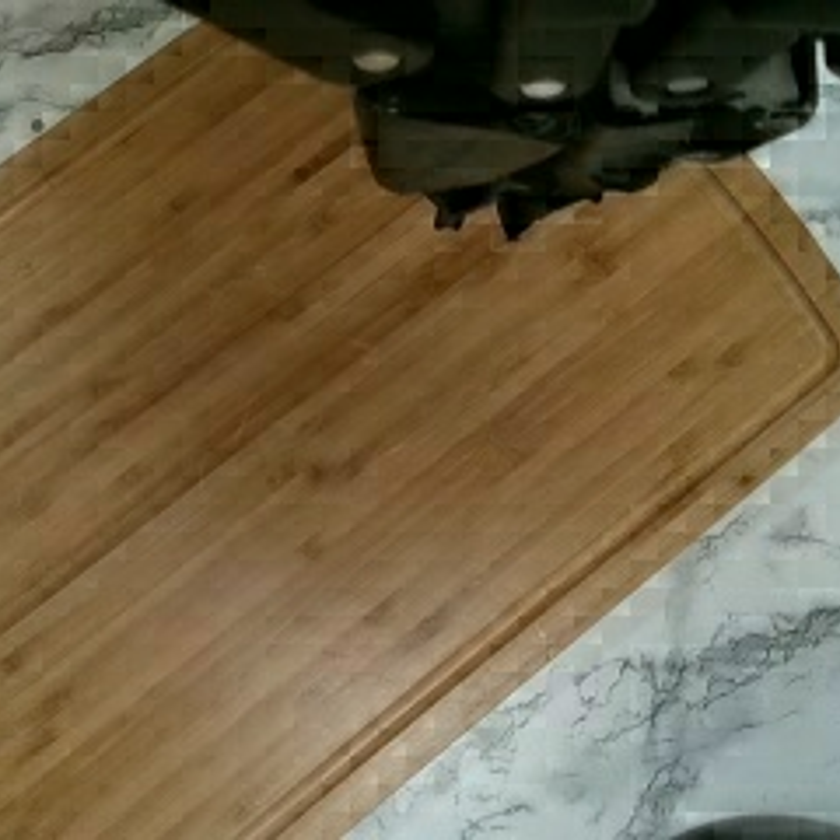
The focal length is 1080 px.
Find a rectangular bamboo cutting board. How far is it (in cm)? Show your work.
Position in the image: (274, 474)
Opposite edges: (57, 126), (483, 712)
Apparent size = √((483 - 57)² + (712 - 126)²) = 724 px
Real size ≈ 29.6 cm
Distance from the camera = focal length × real size / apparent size = 1080 × 29.6 / 724 = 44.2 cm
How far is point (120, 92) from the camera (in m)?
0.463
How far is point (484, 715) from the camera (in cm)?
41.2
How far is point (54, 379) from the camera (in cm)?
43.6
